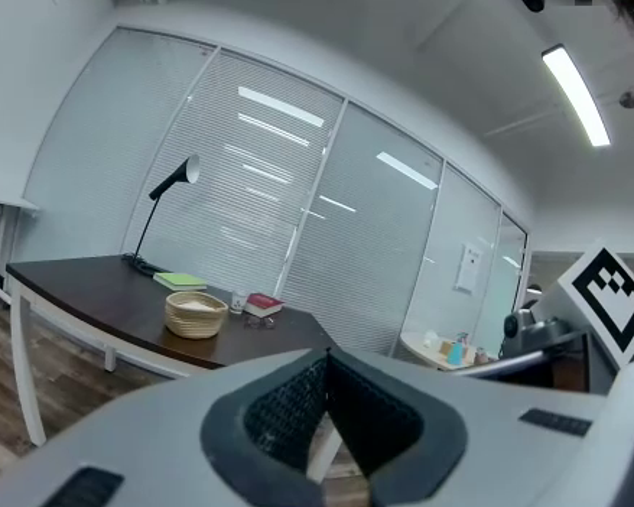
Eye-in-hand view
Question: which one closer to camera, the basket @ (x=195, y=314) or the point at (x=237, y=64)?
Answer: The basket @ (x=195, y=314).

Question: Which is the closer of the two, the point at (x=468, y=285) or the point at (x=207, y=231)?
Answer: The point at (x=207, y=231).

Question: The basket @ (x=195, y=314) from the point at (x=237, y=64), distance, in feet?
Answer: Approx. 5.8 feet.

